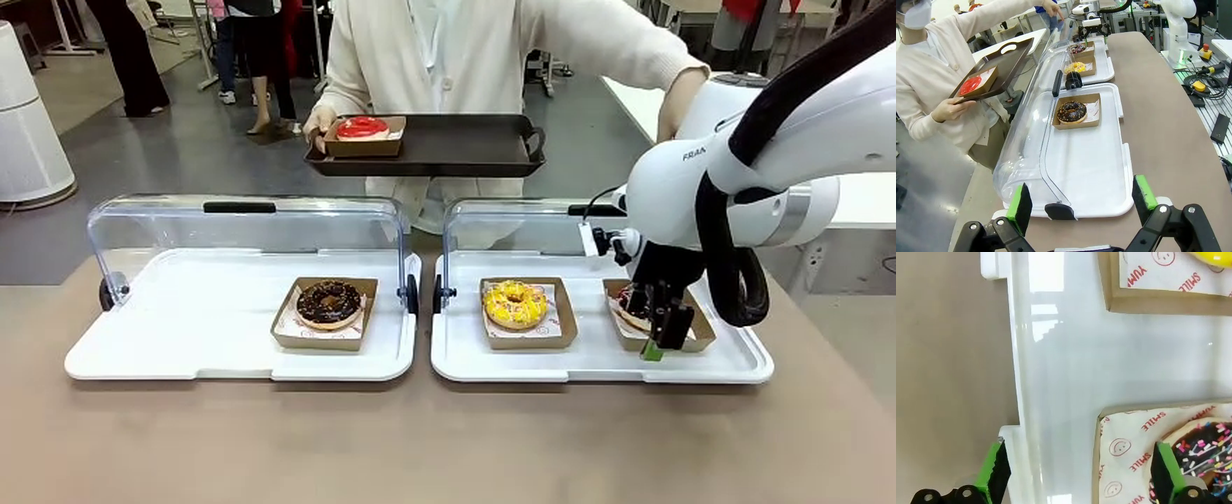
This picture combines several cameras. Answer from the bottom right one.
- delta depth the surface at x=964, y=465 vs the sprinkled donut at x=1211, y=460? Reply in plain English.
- Depth-wise, the surface at x=964, y=465 exceeds the sprinkled donut at x=1211, y=460 by 5.5 cm.
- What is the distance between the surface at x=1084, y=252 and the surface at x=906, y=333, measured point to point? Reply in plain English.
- A straight line from the surface at x=1084, y=252 to the surface at x=906, y=333 would be 15.0 cm long.
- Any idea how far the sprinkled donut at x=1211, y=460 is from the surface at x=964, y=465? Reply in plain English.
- Measured in 3D, the distance from the sprinkled donut at x=1211, y=460 to the surface at x=964, y=465 is 20.5 cm.
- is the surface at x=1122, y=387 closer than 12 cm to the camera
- No
